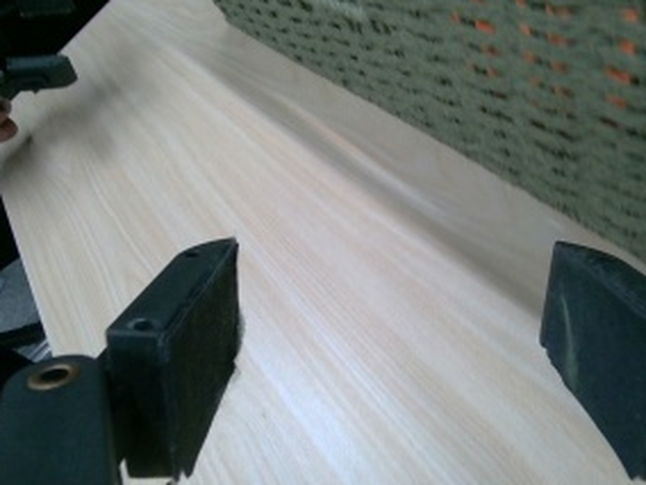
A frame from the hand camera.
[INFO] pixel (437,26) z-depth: 16.5 centimetres.
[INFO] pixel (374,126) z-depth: 27.7 centimetres.
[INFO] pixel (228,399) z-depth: 24.5 centimetres.
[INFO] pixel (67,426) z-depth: 5.8 centimetres.
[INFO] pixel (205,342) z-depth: 8.3 centimetres.
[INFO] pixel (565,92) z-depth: 13.9 centimetres.
